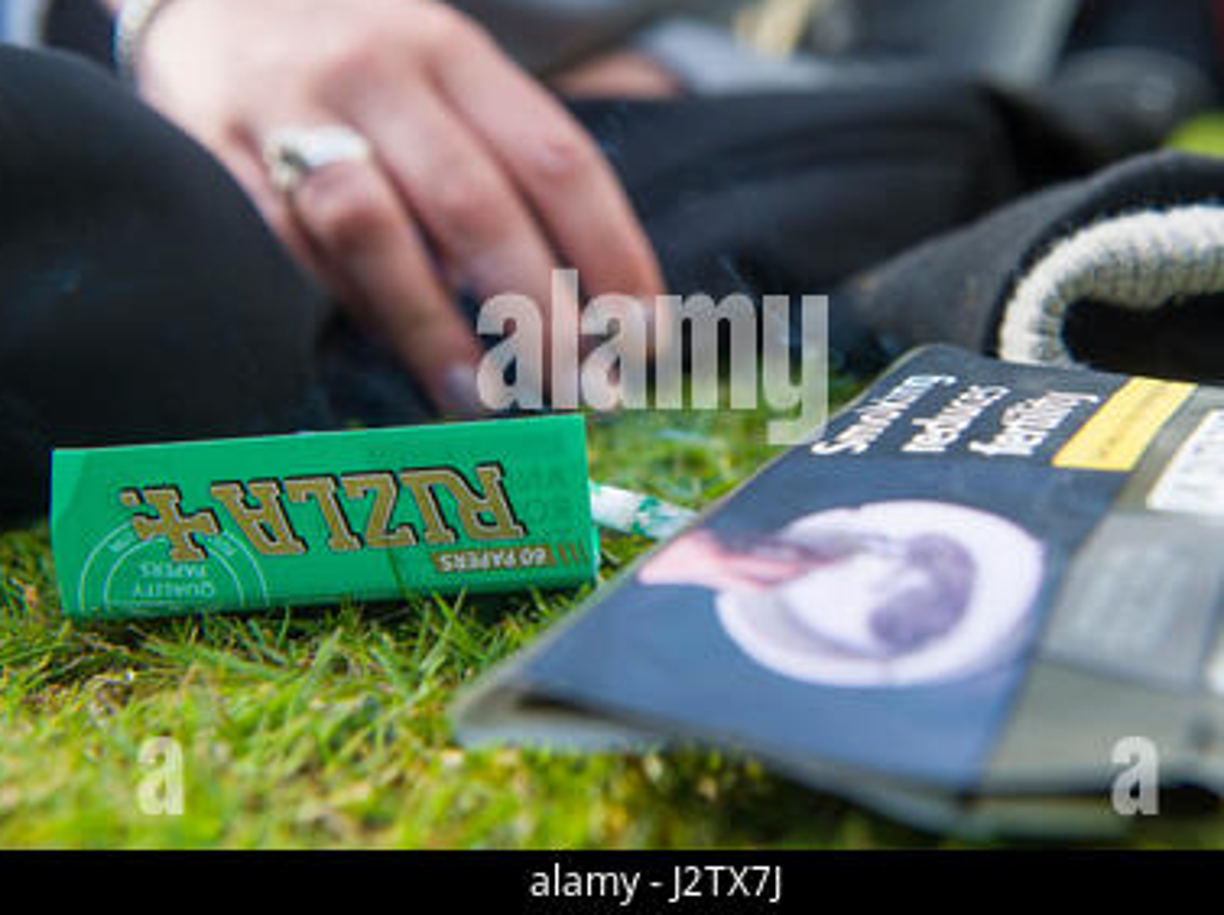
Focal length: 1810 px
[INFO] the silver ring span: 2.3cm
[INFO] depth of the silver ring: 40.4cm
